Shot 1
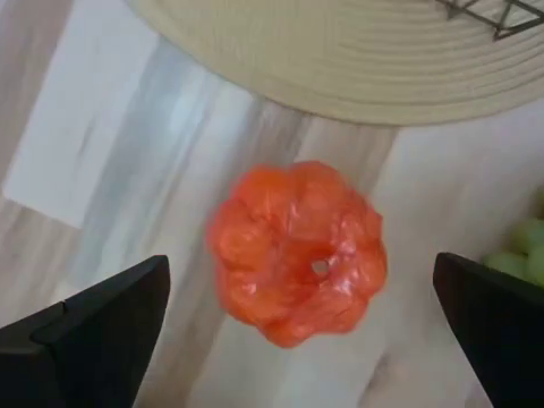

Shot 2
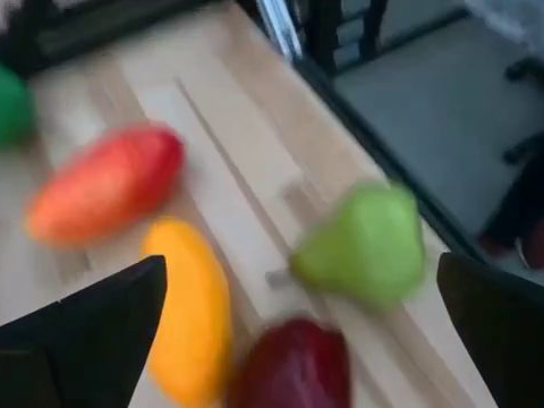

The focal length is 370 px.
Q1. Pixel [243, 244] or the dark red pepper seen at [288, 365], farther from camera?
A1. Pixel [243, 244].

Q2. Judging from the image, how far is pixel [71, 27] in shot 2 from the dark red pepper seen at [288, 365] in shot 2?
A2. Approx. 38.4 cm.

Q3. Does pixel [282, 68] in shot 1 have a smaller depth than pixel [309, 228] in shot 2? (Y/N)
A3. Y.

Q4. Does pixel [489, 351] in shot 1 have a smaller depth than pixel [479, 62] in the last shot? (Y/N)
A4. Y.

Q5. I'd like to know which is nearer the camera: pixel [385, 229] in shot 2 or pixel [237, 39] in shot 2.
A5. Pixel [385, 229] in shot 2.

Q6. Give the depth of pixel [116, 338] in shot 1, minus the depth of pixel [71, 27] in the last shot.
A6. -29.4 cm.

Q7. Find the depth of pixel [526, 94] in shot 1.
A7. Approx. 18.9 cm.

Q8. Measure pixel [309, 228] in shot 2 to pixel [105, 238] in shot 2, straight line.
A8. Approx. 15.7 cm.

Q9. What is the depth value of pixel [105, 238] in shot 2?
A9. Approx. 28.0 cm.

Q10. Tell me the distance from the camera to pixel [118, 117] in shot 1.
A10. Approx. 18.5 cm.

